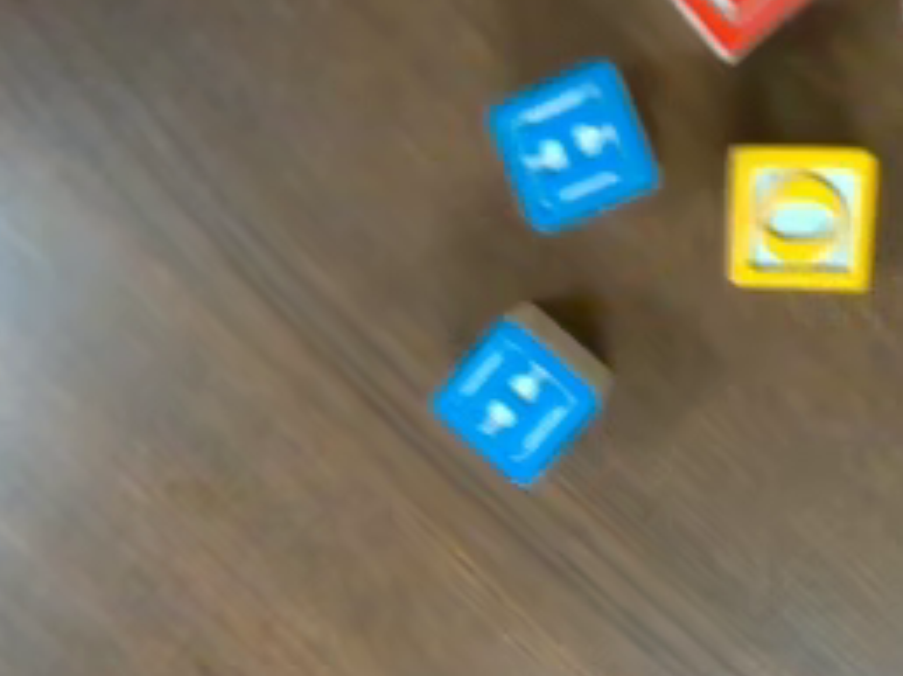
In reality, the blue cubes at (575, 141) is 3.1 cm wide.
